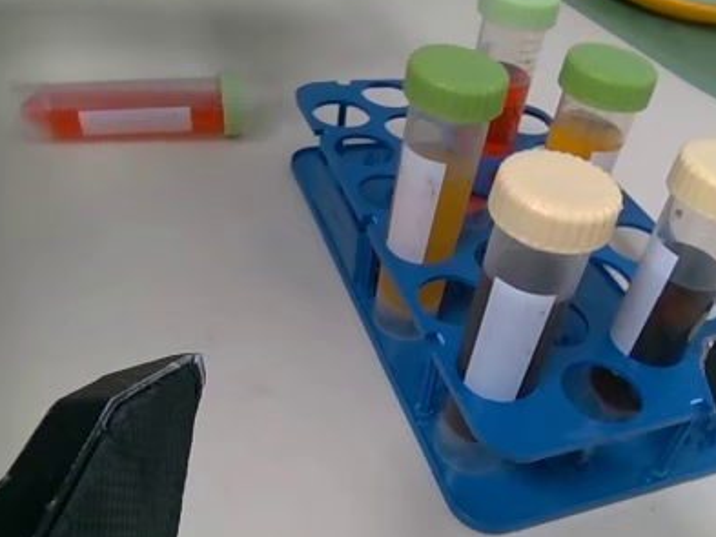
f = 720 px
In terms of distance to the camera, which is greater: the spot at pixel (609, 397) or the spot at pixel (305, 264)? That would be the spot at pixel (305, 264).
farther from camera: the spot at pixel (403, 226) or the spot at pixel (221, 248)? I'd go with the spot at pixel (221, 248).
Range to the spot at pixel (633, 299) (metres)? The depth is 0.243 metres.
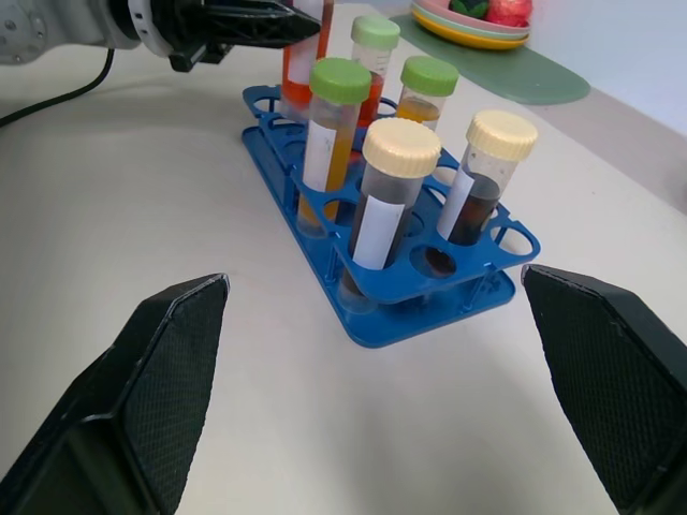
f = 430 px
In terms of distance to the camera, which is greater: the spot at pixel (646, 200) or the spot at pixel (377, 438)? That would be the spot at pixel (646, 200).
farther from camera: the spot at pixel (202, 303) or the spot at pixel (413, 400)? I'd go with the spot at pixel (413, 400).
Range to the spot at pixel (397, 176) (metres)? The depth is 0.186 metres.
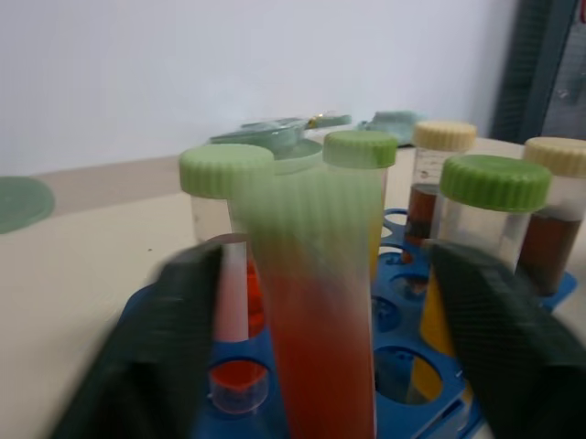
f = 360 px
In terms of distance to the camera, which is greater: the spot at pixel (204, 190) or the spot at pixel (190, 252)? That would be the spot at pixel (204, 190).
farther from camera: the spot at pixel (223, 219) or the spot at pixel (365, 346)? I'd go with the spot at pixel (223, 219).
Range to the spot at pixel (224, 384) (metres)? The depth is 0.126 metres.
